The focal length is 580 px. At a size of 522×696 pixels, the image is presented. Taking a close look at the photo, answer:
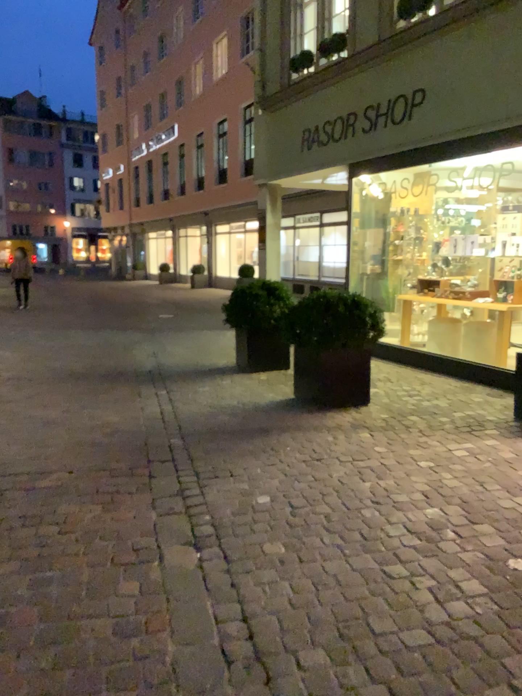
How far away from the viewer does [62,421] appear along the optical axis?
430 cm

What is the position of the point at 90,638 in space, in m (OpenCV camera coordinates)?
(-0.56, 0.98, 1.90)

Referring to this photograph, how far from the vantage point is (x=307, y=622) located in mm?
2014

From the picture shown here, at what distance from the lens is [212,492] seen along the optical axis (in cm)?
313

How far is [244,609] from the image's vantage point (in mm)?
2094

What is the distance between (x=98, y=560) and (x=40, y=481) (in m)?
0.96

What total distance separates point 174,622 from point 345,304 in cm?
306

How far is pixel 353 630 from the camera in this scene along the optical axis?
1.97 meters

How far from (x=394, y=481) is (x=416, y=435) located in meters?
0.86

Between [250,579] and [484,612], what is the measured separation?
865mm

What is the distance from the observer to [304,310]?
4695 mm

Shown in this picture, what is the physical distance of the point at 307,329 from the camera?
4715 millimetres

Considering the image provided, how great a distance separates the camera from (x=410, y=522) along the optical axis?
2.72 metres

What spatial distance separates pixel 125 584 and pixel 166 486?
981 mm

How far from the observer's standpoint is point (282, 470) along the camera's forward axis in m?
3.44

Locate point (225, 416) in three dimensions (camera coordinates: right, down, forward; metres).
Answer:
(-0.27, 0.60, 4.60)

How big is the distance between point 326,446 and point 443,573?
1.60 metres

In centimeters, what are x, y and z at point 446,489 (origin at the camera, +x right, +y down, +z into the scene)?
(99, 79, 308)
